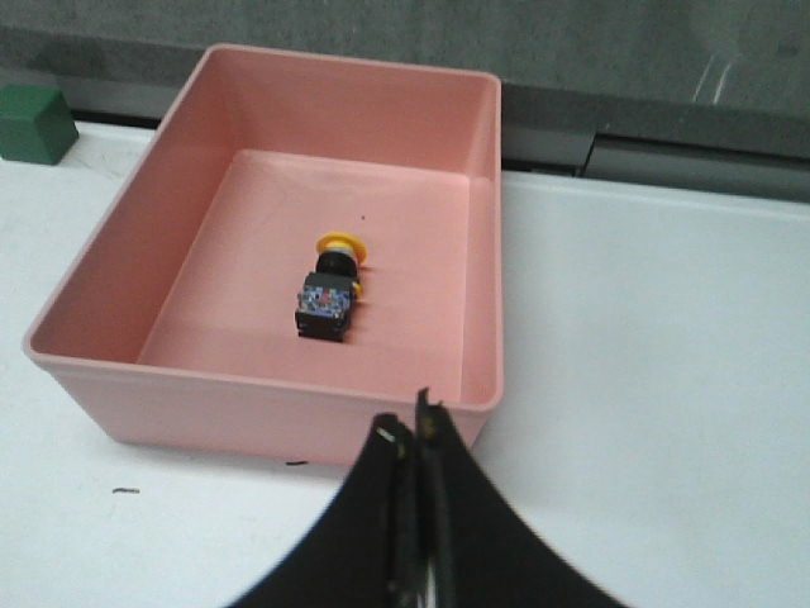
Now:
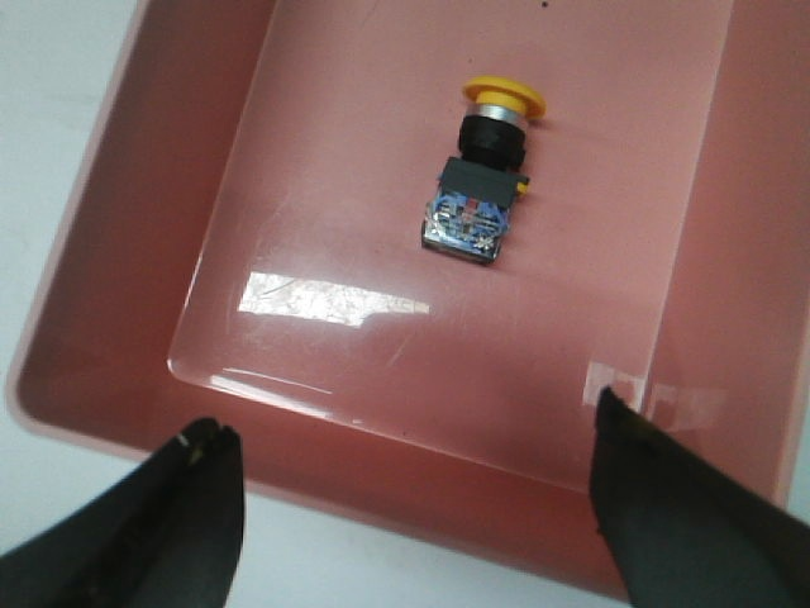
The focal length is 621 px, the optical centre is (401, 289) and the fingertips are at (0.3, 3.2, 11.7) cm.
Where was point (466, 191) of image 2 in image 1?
[321, 285]
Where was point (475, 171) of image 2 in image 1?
[326, 276]
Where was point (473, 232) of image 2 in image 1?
[328, 306]
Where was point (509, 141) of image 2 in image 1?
[346, 262]
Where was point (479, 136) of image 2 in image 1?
[327, 260]
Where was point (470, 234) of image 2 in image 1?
[326, 307]
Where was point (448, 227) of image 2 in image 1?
[311, 306]
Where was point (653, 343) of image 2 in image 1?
[459, 376]
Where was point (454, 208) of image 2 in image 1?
[314, 295]
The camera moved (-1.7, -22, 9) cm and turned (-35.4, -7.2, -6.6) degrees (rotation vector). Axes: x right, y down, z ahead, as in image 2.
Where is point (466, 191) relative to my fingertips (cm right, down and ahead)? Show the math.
In image 1: (321, 285)
Lens distortion: small
Without the rotation = (321, 285) rotated by (35.4, 7.2, 6.6) degrees = (420, -163)
Shift in y = -163 - 191 = -354 px
Pixels from centre = -163 - 289 = -452 px
Depth = (focal length * move down - pixels from centre * move ahead) / shift = (621 * (-22) - (-452) * 9) / (-354) = (-13662 - (-4068)) / (-354) = -9594 / (-354) = 27.1 cm
Right of the camera = (x - centre x) * depth / focal length = (466 - 401) * 27.1 / 621 = 2.8 cm
Down from the camera = (y - centre y) * depth / focal length = (191 - 289) * 27.1 / 621 = -4.3 cm
Offset = (right, down, depth) - fingertips = (2.8, -4.3, 27.1) - (0.3, 3.2, 11.7) = (2.5, -7.5, 15.4) cm
If I closed now, would that point be between the fingertips? no
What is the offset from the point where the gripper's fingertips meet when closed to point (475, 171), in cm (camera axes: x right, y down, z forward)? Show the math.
In image 1: (326, 276)
Lens distortion: small
Without the rotation = (326, 276) rotated by (35.4, 7.2, 6.6) degrees = (427, -176)
Shift in y = -176 - 171 = -347 px
Pixels from centre = -176 - 289 = -465 px
Depth = (focal length * move down - pixels from centre * move ahead) / shift = (621 * (-22) - (-465) * 9) / (-347) = (-13662 - (-4185)) / (-347) = -9477 / (-347) = 27.3 cm
Right of the camera = (x - centre x) * depth / focal length = (475 - 401) * 27.3 / 621 = 3.3 cm
Down from the camera = (y - centre y) * depth / focal length = (171 - 289) * 27.3 / 621 = -5.2 cm
Offset = (right, down, depth) - fingertips = (3.3, -5.2, 27.3) - (0.3, 3.2, 11.7) = (3.0, -8.4, 15.6) cm
If I closed now, would that point be between the fingertips? no
